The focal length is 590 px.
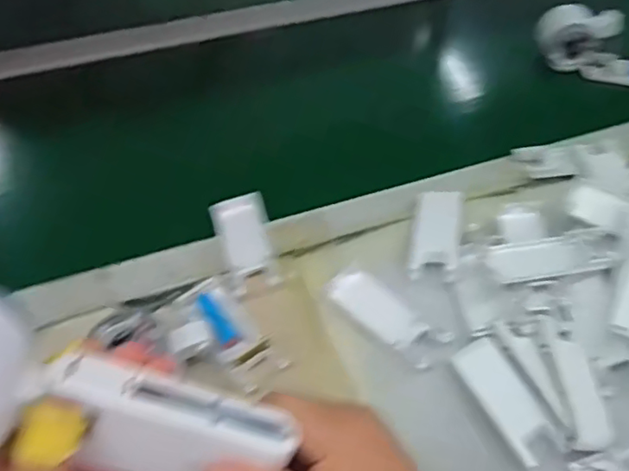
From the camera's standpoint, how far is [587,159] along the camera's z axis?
54.0 centimetres

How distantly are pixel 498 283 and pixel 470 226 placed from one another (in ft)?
0.204

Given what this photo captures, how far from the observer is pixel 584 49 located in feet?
2.058

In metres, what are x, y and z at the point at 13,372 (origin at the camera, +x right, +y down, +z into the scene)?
(-0.117, 0.054, 0.249)

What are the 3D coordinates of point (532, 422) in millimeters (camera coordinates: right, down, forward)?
(156, 133, 400)

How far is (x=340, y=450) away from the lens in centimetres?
26.4

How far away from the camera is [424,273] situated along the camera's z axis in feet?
1.612

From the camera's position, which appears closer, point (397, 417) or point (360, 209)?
point (397, 417)

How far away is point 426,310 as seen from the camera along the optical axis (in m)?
0.473

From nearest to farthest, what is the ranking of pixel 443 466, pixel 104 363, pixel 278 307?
pixel 104 363 < pixel 443 466 < pixel 278 307

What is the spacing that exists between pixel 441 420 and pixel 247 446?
204 mm

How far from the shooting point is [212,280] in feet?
1.665

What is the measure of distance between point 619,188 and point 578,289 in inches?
4.55

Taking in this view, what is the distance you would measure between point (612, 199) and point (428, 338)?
208 mm

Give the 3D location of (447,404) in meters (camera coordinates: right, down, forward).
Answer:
(0.100, 0.126, 0.427)

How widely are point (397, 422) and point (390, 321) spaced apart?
8.0 cm

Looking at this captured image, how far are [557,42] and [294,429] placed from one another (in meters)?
0.548

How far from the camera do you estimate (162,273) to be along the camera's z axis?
527 mm

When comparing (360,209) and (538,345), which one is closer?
(538,345)

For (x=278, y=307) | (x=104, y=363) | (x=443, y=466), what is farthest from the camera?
(x=278, y=307)

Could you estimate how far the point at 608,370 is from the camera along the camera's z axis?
16.39 inches

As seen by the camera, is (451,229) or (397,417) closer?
(397,417)

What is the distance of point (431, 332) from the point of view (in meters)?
0.456
